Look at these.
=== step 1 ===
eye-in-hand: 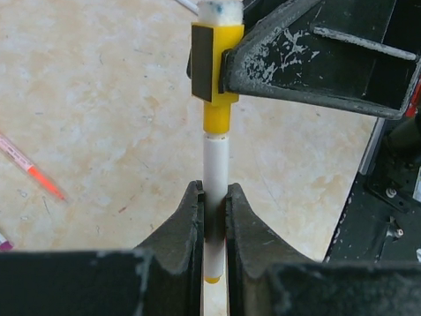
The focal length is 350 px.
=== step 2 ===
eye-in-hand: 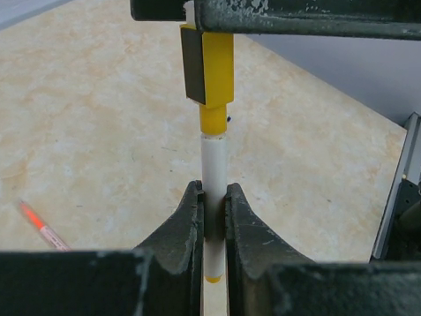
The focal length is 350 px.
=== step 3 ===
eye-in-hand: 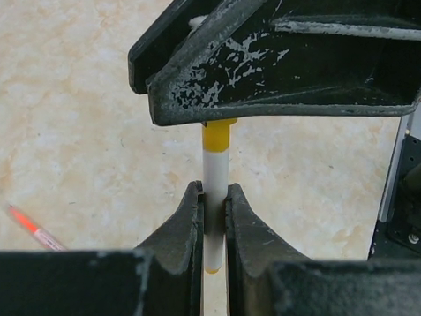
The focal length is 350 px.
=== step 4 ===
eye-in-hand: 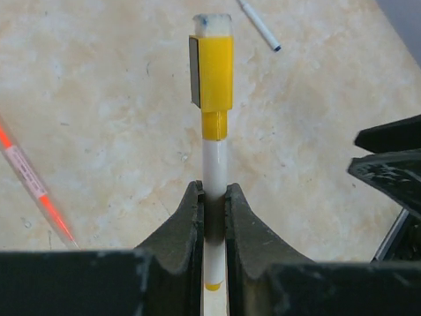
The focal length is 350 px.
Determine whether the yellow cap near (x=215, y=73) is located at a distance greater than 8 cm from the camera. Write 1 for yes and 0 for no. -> 1
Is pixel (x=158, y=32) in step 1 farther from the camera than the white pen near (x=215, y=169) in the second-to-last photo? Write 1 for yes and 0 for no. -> 1
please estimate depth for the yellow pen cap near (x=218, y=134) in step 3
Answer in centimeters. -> Roughly 10.9 cm.
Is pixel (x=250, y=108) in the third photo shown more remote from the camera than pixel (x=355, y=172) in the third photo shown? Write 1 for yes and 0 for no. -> 0
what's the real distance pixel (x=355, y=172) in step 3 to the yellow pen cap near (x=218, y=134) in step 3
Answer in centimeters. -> Roughly 46.7 cm.
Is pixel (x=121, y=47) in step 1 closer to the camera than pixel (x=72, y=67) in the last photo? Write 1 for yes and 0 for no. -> 0
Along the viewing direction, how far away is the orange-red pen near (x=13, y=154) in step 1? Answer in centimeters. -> Roughly 34.7 cm.
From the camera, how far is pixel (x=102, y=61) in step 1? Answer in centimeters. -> Roughly 42.6 cm.
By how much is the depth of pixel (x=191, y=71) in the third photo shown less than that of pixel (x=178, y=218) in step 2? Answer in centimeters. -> 2.1 cm.
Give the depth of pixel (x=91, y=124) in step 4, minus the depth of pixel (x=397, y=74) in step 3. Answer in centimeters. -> 22.3 cm.
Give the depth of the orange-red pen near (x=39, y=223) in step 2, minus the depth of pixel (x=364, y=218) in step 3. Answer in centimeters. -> -7.6 cm.
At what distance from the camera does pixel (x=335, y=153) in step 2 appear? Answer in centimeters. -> Roughly 60.5 cm.
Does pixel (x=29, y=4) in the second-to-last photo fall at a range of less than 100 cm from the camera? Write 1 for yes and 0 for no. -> 1
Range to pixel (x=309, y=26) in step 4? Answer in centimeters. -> Roughly 48.0 cm.
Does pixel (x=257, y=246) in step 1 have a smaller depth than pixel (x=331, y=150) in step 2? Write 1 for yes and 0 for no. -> 1
